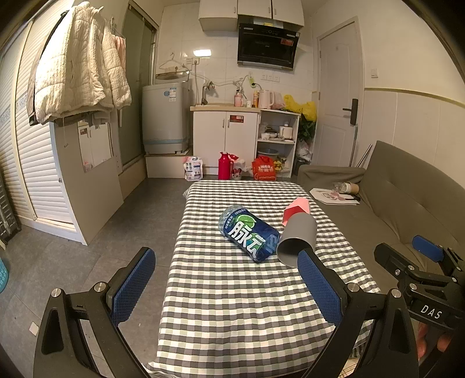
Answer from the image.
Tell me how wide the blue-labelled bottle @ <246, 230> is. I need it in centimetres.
~6.2 centimetres
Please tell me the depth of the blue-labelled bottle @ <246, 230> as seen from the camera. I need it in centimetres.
~30.8 centimetres
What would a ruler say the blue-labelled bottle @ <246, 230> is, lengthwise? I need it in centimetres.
~12.3 centimetres
